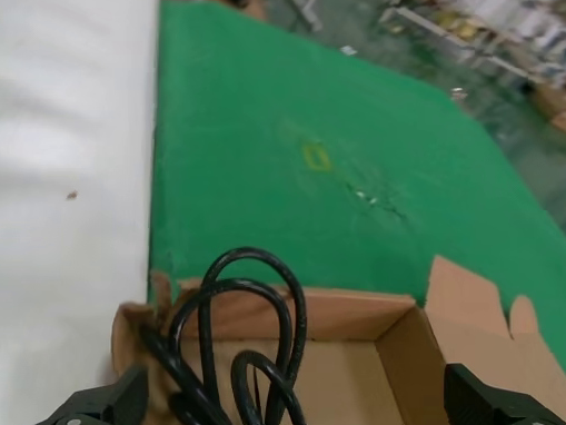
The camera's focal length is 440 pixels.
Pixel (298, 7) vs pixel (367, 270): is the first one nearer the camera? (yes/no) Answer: No.
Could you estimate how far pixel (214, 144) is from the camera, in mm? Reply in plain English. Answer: I'd say 410 mm.
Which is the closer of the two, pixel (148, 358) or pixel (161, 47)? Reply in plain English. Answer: Going with pixel (148, 358).
